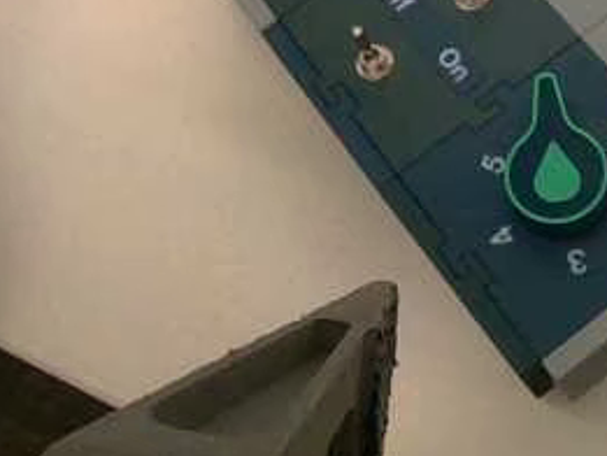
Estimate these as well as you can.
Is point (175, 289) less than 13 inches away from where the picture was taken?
no
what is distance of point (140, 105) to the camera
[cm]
~57.3 centimetres
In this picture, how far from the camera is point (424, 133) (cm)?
~41.9 centimetres
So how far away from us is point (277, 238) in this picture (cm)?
~52.3 centimetres
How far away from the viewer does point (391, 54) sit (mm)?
~435 millimetres
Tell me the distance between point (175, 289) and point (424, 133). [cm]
~17.7 centimetres
